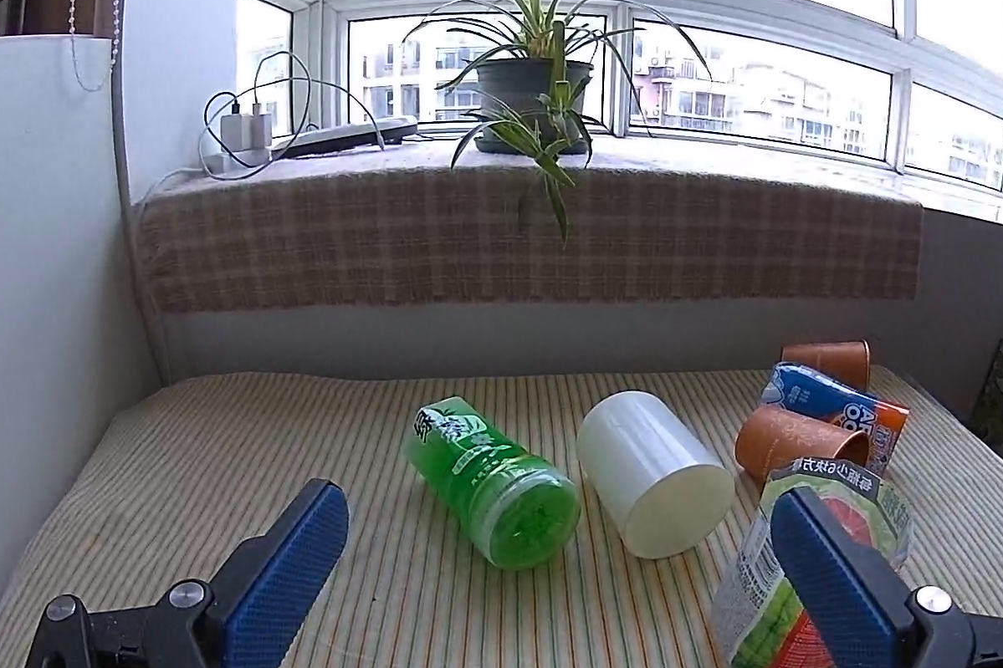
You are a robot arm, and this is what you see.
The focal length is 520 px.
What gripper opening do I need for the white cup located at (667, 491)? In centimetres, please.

Something like 7 cm.

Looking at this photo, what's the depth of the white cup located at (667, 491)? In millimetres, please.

The white cup located at (667, 491) sits about 270 mm away.

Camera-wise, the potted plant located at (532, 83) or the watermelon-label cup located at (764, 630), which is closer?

The nearer one is the watermelon-label cup.

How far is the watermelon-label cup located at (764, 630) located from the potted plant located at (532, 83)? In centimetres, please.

Best guess: 56 cm.

